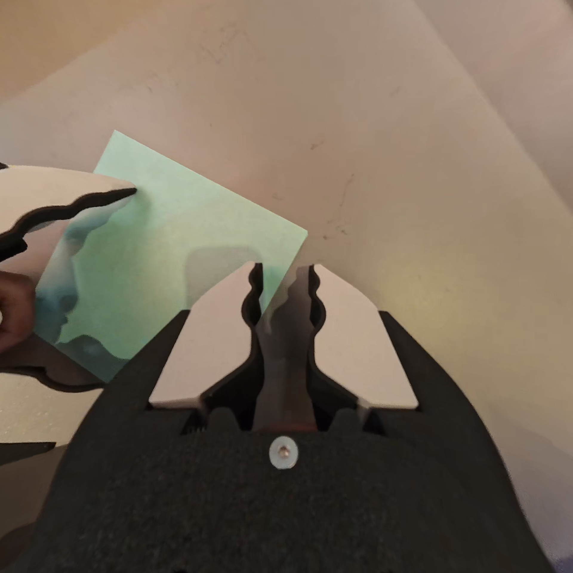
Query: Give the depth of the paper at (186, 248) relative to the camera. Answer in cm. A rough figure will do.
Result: 16 centimeters.
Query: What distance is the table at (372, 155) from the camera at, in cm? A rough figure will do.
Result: 14 centimeters.
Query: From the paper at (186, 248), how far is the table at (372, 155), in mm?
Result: 130 millimeters.
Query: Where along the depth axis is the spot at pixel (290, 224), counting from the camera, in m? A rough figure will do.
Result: 0.15 meters.
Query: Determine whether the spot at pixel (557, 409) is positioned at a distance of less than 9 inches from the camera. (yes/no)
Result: Yes.
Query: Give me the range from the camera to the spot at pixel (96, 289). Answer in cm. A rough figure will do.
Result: 17 centimeters.
